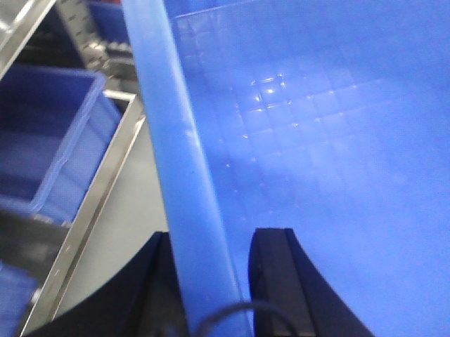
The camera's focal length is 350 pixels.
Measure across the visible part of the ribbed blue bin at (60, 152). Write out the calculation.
Real span: about 38.7 cm
Edge pixels: (60, 69), (60, 222)
Span in the image = 222 - 69 = 153 px
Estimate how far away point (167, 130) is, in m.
0.125
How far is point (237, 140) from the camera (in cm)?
27.9
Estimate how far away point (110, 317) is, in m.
0.070
